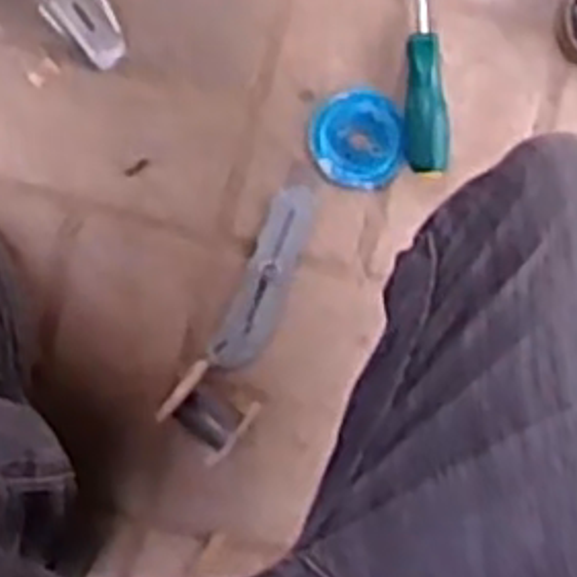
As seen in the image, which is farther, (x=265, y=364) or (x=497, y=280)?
(x=265, y=364)

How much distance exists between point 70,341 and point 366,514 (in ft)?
1.120

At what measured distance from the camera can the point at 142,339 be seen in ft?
2.801

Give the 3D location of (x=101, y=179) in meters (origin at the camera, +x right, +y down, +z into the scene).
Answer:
(-0.129, -0.075, 0.842)

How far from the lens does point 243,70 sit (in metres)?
0.847

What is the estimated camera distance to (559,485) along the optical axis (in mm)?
582

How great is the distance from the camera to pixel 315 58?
0.849m

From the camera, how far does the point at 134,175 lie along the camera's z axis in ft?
2.772

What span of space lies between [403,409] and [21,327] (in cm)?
34.2

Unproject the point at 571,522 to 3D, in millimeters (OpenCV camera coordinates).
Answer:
(126, 104, 576)

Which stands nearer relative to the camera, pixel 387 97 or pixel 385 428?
pixel 385 428

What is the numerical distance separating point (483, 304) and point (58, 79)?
0.355 metres

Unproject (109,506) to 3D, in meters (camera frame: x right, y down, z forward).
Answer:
(-0.125, 0.151, 0.870)

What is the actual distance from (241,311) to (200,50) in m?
0.183

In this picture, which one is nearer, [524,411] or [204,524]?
[524,411]

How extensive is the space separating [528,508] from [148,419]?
1.143 feet

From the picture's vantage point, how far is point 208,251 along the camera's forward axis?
2.810ft

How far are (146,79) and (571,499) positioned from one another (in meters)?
0.417

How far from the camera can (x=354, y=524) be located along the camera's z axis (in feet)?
1.857

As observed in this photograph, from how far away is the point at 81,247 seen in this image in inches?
33.26

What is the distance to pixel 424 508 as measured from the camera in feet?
1.856
